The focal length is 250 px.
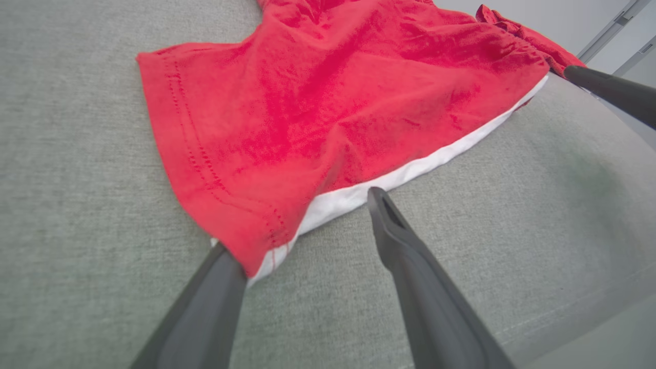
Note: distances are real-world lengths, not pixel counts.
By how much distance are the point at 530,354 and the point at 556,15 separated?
1154 mm

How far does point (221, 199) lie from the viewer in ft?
0.362

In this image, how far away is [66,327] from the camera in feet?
0.259

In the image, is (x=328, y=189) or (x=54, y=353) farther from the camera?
(x=328, y=189)

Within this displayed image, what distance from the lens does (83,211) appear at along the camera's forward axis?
0.321ft

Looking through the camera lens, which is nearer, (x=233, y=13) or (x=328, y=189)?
(x=328, y=189)

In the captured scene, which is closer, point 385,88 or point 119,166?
point 119,166

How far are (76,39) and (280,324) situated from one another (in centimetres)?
19.5

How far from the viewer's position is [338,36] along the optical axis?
0.182 meters

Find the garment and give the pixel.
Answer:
(317,93)

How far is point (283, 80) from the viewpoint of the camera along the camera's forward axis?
0.146m

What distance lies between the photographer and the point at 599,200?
0.220 m

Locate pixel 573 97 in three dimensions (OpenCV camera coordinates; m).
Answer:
(0.365, -0.118, 0.357)

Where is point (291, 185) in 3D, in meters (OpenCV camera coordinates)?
(-0.017, 0.004, 0.117)

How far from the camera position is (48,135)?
0.108 m

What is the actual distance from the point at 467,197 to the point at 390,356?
0.370 ft

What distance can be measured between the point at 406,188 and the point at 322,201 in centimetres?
6.2

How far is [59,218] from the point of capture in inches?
3.70
